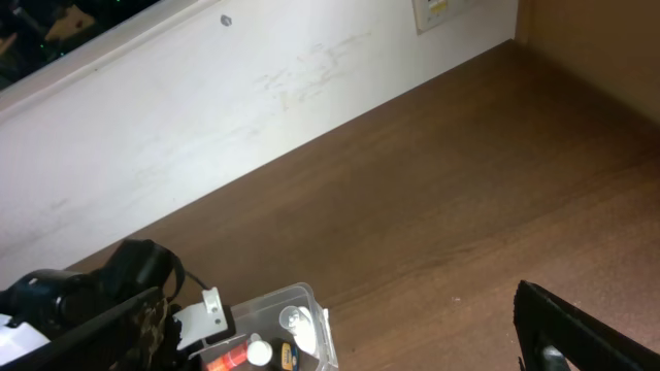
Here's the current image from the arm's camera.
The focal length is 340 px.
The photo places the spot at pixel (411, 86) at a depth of 80.3 cm.
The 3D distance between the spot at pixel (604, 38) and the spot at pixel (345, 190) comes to 54.1 cm.
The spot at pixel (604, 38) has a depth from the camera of 59.0 cm.
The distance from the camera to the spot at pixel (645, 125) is 56.6 cm.
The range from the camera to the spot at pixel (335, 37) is 65.8 cm.
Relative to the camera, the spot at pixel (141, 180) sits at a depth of 74.7 cm.
